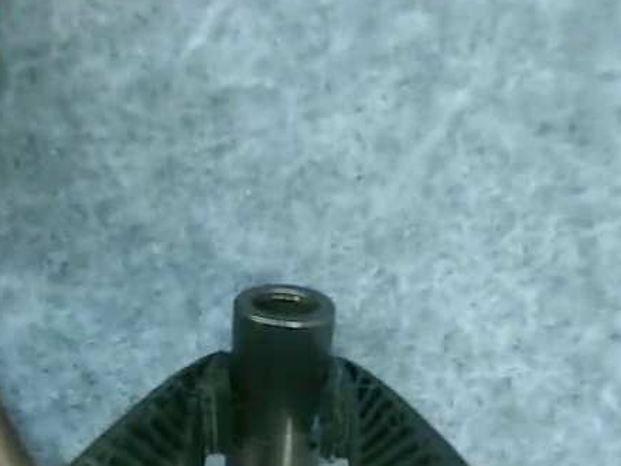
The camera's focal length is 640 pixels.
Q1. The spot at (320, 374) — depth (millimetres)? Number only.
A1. 111

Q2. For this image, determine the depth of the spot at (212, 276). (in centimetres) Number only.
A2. 12.8

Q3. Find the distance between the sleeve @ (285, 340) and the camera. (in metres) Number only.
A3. 0.106

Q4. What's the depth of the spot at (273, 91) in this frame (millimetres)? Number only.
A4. 123

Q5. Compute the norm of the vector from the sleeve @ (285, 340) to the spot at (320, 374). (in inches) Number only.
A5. 0.4

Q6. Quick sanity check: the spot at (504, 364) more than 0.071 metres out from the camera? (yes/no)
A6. yes

